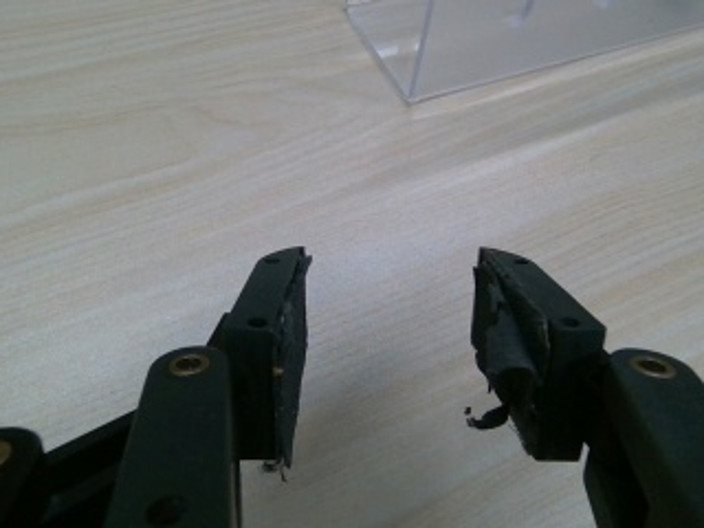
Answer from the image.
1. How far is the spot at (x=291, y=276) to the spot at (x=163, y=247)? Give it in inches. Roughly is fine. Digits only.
3
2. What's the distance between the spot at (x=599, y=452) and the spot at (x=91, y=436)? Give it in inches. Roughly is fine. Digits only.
3
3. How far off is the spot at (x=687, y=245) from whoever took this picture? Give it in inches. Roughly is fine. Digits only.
6
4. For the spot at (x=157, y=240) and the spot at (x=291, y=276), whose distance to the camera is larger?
spot at (x=157, y=240)
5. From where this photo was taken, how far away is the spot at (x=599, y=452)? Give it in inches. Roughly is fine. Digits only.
3
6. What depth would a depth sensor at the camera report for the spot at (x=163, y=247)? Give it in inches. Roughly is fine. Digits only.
6
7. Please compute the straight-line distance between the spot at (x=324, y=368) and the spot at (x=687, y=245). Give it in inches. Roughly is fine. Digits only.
5
